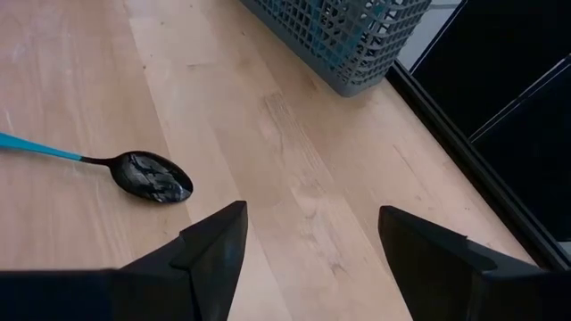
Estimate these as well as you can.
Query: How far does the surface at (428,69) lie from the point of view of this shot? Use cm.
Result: 149.0
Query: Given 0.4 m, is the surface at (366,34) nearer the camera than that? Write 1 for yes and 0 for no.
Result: 1
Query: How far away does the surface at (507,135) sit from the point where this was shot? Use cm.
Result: 120.8
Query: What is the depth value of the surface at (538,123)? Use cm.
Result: 110.6
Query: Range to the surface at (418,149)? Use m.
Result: 0.340
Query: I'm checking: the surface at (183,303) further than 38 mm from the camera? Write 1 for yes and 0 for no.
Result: 1
